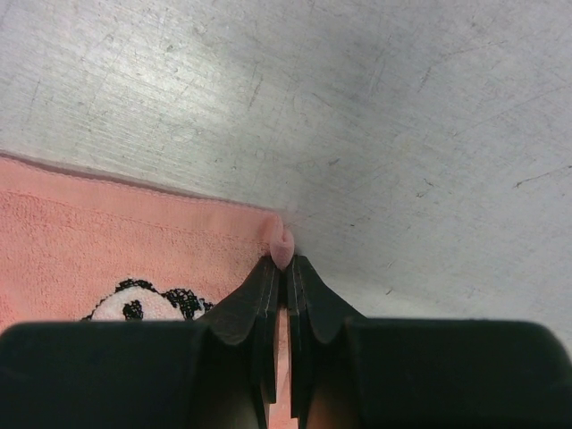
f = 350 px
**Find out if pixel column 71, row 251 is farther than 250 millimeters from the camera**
no

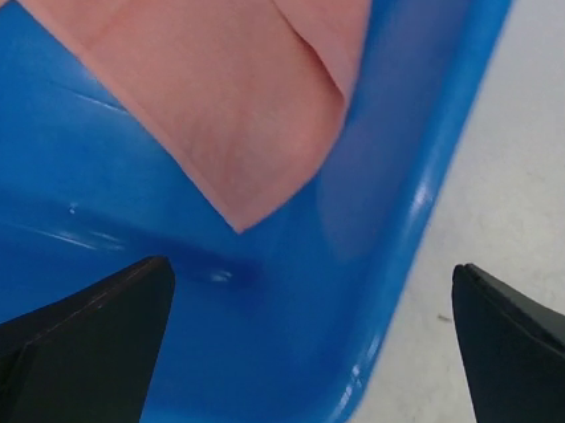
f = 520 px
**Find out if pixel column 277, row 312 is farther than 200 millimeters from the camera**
yes

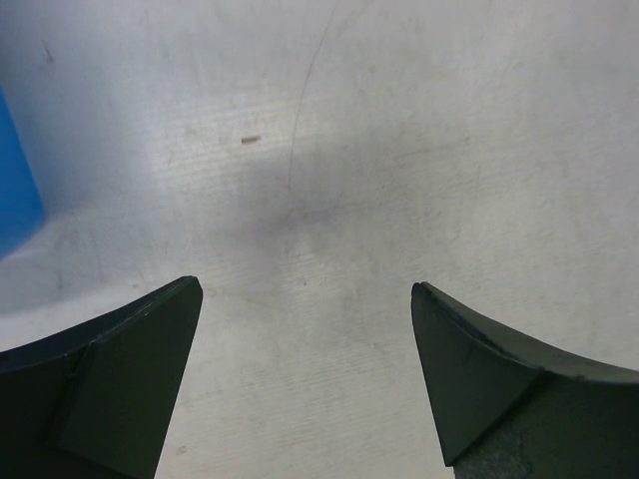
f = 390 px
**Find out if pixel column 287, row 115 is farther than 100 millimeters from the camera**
yes

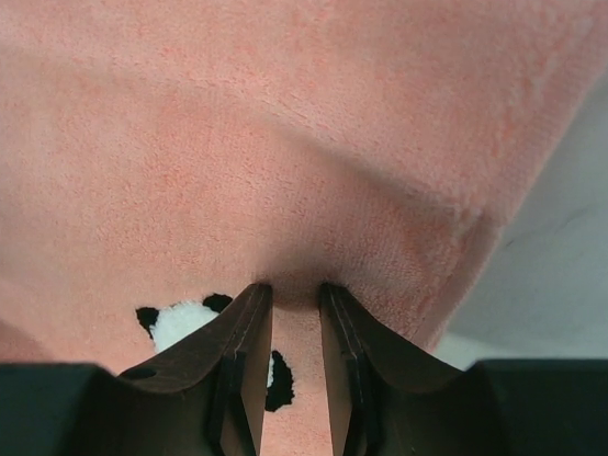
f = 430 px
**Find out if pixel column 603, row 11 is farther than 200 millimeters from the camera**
no

